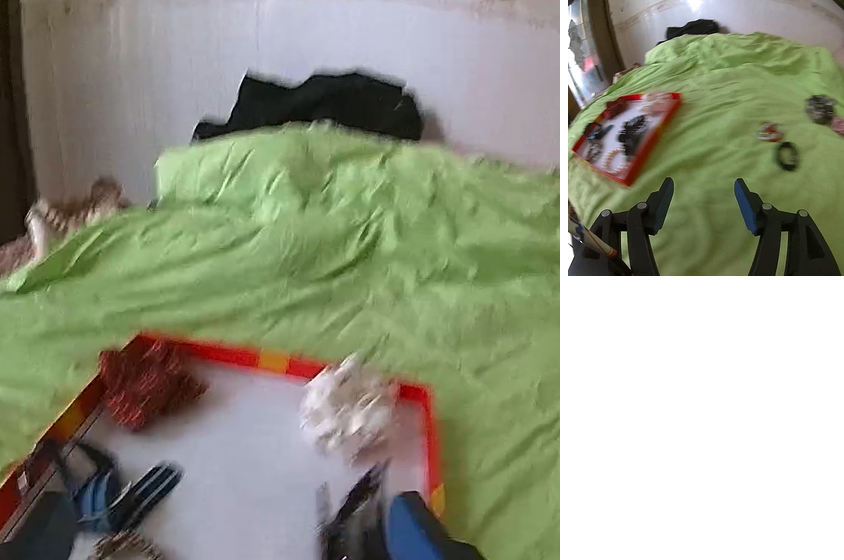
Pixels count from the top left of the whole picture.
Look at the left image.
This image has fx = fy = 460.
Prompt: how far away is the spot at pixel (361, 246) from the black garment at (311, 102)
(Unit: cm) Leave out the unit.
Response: 30.7

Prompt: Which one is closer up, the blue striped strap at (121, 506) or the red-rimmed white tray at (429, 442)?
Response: blue striped strap

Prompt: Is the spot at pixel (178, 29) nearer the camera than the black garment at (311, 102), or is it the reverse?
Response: black garment at (311, 102)

